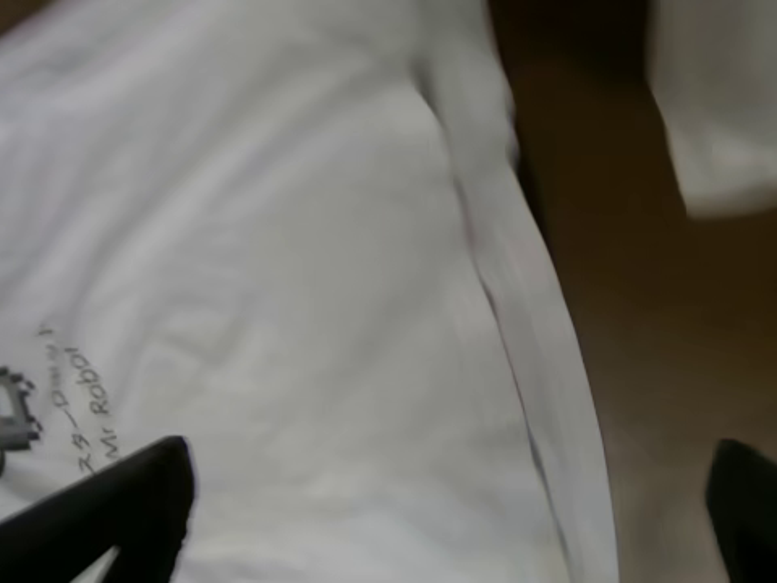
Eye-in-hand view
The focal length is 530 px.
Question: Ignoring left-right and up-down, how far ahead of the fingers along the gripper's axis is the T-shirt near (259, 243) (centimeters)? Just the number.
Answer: 19.3

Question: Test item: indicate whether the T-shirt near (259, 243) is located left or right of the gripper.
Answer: left

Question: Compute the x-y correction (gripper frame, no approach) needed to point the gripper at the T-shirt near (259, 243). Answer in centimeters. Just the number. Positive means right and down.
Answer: [-10.2, 2.3]

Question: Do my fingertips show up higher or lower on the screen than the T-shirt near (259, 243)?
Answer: lower

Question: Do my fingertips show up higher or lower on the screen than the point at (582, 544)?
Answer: higher

